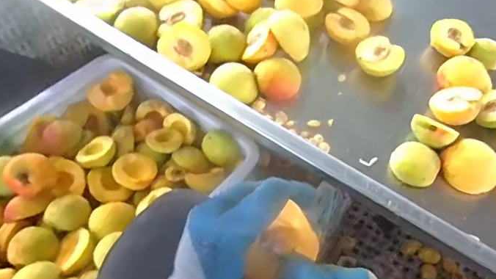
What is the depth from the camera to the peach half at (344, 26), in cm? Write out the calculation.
Edge pixels: (324, 25), (369, 25)
Actual size parallel to the image plane ~ 6.5 cm
Apparent size = 369 - 324 = 45 px
Focal length ~ 430 px
Depth = focal length * actual size / apparent size = 430 * 6.5 / 45 = 62.1 cm
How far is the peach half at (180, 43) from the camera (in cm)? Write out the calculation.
Edge pixels: (161, 34), (208, 60)
Actual size parallel to the image plane ~ 6.9 cm
Apparent size = sqrt((208 - 161)**2 + (60 - 34)**2) = 54 px
Depth = focal length * actual size / apparent size = 430 * 6.9 / 54 = 54.9 cm
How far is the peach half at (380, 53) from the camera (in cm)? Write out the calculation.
Edge pixels: (355, 56), (405, 56)
Actual size parallel to the image plane ~ 6.7 cm
Apparent size = 405 - 355 = 50 px
Depth = focal length * actual size / apparent size = 430 * 6.7 / 50 = 57.6 cm
